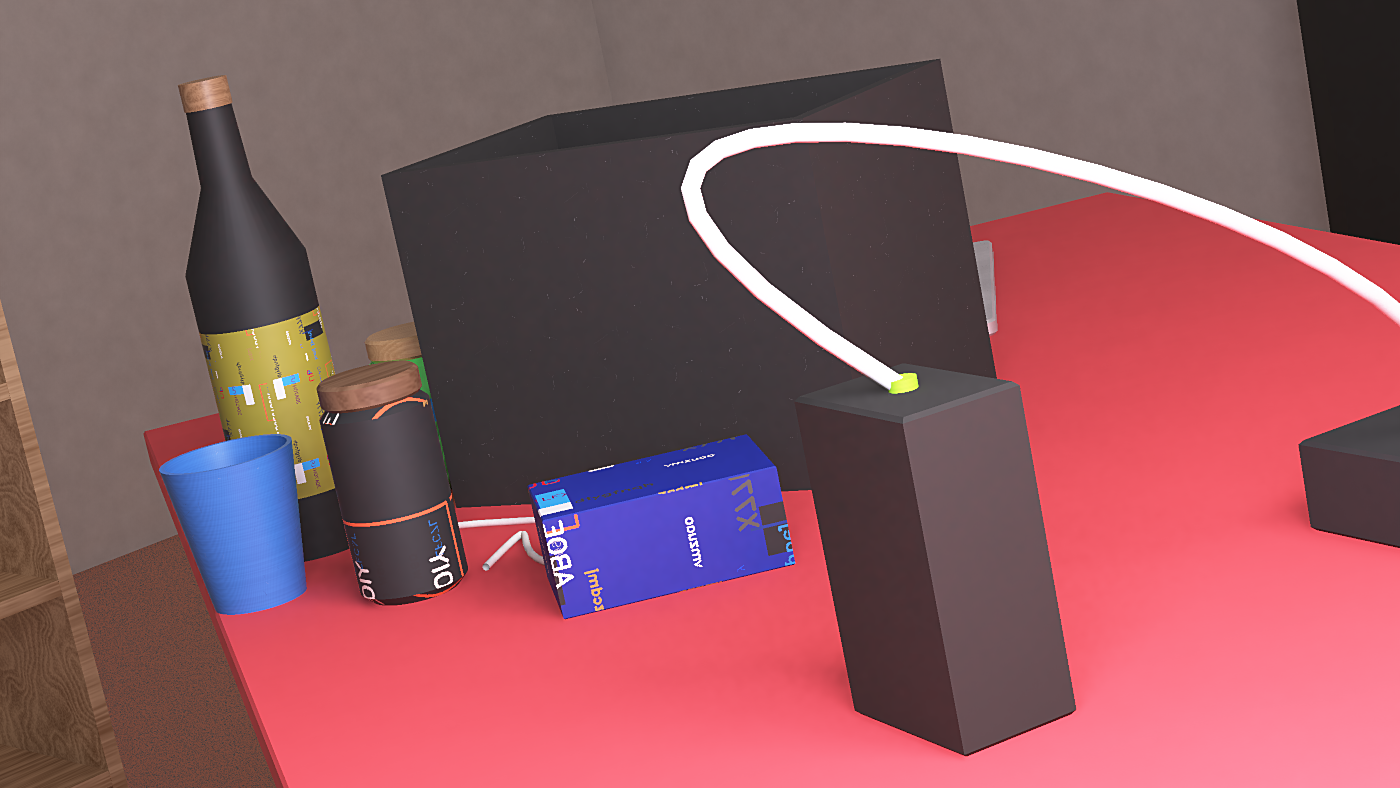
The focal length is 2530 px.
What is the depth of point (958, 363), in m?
1.594
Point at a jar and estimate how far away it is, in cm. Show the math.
Location: (391, 483)
Opposite edges: (364, 366), (418, 601)
Apparent size = sqrt((418 - 364)^2 + (601 - 366)^2) = 241 px
Real size: about 13.6 cm
Depth = focal length * real size / apparent size = 2530 * 13.6 / 241 = 142.8 cm
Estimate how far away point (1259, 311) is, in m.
1.722
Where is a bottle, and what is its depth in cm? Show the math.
Location: (258, 312)
Opposite edges: (201, 79), (317, 558)
Apparent size = sqrt((317 - 201)^2 + (558 - 79)^2) = 493 px
Real size: about 30.3 cm
Depth = focal length * real size / apparent size = 2530 * 30.3 / 493 = 155.5 cm
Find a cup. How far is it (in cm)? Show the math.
Location: (241, 520)
Opposite edges: (187, 539), (298, 512)
Apparent size = sqrt((298 - 187)^2 + (539 - 512)^2) = 114 px
Real size: about 6.6 cm
Depth = focal length * real size / apparent size = 2530 * 6.6 / 114 = 146.5 cm
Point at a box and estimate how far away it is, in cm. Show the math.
Location: (661, 525)
Opposite edges: (542, 553), (781, 497)
Apparent size = sqrt((781 - 542)^2 + (553 - 497)^2) = 245 px
Real size: about 13.0 cm
Depth = focal length * real size / apparent size = 2530 * 13.0 / 245 = 134.2 cm
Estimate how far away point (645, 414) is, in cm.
154.0
